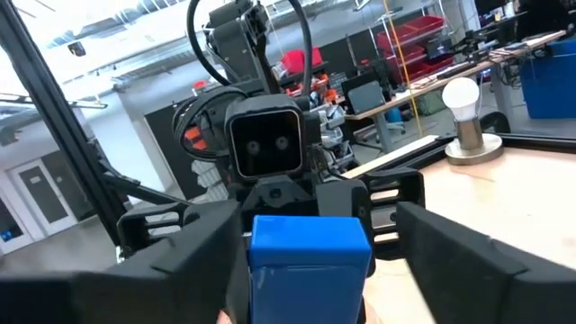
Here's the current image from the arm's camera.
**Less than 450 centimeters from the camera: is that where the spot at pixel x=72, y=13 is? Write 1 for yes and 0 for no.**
1

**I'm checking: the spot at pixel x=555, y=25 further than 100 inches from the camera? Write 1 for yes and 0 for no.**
1

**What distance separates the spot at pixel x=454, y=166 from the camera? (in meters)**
About 0.558 meters.

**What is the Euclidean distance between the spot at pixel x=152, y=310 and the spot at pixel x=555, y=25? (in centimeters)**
About 532.9 centimeters.

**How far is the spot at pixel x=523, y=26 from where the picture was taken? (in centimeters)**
About 388.6 centimeters.

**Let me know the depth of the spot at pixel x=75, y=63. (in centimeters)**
About 365.2 centimeters.

